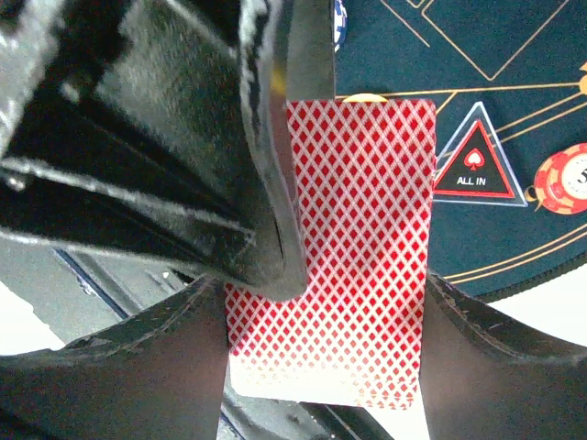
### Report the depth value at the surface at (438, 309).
Roughly 98 mm

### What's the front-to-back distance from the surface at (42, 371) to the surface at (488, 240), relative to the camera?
Roughly 206 mm

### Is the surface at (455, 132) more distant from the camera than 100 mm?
Yes

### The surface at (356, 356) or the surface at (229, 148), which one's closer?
The surface at (229, 148)

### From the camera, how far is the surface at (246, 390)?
Roughly 135 mm

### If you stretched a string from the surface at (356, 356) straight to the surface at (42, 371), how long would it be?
Roughly 95 mm

